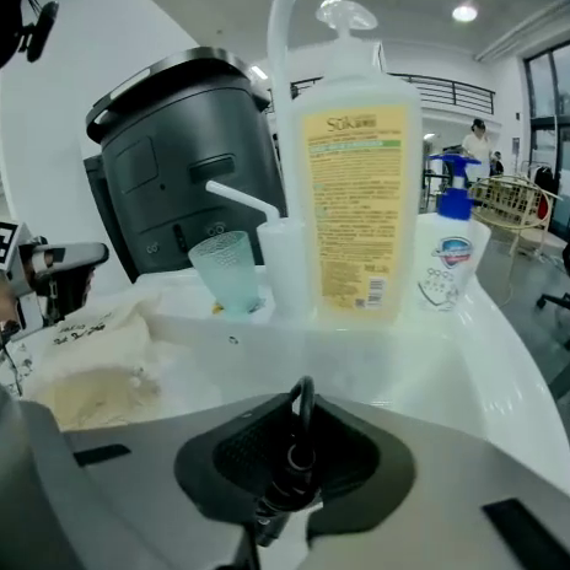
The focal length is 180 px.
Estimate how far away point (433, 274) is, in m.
0.16
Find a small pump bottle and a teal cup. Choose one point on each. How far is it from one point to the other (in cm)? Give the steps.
Small pump bottle: pixel (448, 257), depth ≈ 14.2 cm
Teal cup: pixel (221, 270), depth ≈ 21.2 cm
Offset in the image plane ≈ 23.1 cm
Depth offset = 21.2 - 14.2 = 7.0 cm
Distance = √(offset in the image plane² + depth offset²) = √(23.1² + 7.0²) = 24.1 cm
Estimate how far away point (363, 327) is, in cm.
20.3
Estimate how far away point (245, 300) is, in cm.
24.8
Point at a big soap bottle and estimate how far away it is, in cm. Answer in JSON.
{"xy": [354, 202], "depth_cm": 12.8}
